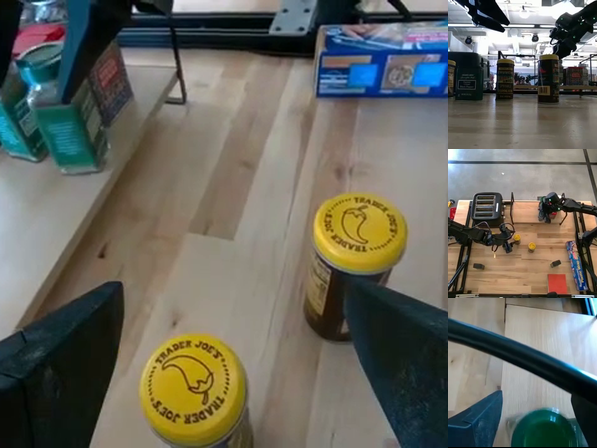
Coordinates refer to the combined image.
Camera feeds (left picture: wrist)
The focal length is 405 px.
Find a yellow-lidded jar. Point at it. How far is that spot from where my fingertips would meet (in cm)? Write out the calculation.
Where the fingertips would meet: pixel (230, 298), depth ≈ 11.0 cm
Yellow-lidded jar: pixel (197, 386), depth ≈ 17.6 cm
Forward = object depth - fingertip depth = 17.6 - 11.0 = 6.6 cm
Right of the fingertips ≈ -0.8 cm
Down from the fingertips ≈ 5.0 cm
Distance = sqrt(forward^2 + right^2 + down^2) = sqrt(6.6^2 + (-0.8)^2 + 5.0^2) = 8.3 cm
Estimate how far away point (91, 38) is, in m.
0.27
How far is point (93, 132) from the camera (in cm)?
36.2
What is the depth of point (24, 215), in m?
0.36
